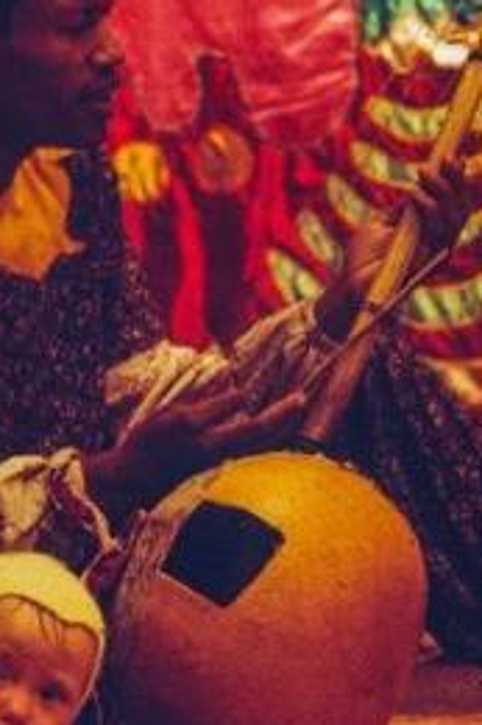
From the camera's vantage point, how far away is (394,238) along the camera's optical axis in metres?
7.06

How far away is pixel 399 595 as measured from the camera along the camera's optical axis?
22.4 feet

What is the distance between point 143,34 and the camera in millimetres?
8854

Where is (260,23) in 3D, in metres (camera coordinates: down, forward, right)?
(-0.58, 8.78, 0.03)

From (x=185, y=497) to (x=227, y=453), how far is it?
165 millimetres

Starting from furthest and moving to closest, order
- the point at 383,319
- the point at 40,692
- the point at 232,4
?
the point at 232,4, the point at 383,319, the point at 40,692

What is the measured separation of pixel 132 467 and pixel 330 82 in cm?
238

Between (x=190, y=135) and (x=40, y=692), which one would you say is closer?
(x=40, y=692)

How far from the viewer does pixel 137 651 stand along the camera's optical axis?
6.64 m

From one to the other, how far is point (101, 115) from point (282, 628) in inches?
30.2

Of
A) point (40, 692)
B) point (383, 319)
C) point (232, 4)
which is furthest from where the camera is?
point (232, 4)

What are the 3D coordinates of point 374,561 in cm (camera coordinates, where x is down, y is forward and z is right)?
(26, 680, 18)

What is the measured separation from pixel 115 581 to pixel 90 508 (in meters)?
0.24

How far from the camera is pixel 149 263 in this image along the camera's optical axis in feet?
29.2

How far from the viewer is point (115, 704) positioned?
6724 millimetres

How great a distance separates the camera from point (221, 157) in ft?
29.1

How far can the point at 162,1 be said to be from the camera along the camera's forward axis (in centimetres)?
885

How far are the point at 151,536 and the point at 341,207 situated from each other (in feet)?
6.94

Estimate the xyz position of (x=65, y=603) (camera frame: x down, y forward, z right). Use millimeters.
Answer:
(278, 5918, -202)

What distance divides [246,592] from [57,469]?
33 centimetres

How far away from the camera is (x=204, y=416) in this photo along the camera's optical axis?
6.57 m

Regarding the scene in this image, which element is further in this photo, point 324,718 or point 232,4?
point 232,4

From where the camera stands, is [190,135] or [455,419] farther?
[190,135]
